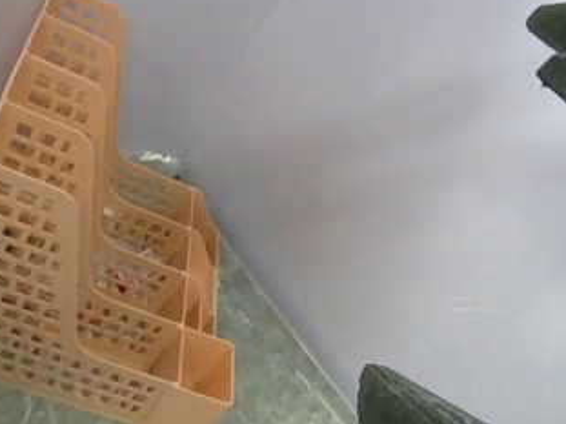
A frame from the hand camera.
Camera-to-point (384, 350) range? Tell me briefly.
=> In camera coordinates, point (384, 350) has a depth of 96.3 cm.
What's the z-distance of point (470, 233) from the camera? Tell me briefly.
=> The camera sees point (470, 233) at a depth of 87.0 cm.
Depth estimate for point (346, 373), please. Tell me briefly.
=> Along the camera's viewing axis, point (346, 373) is 100.7 cm out.
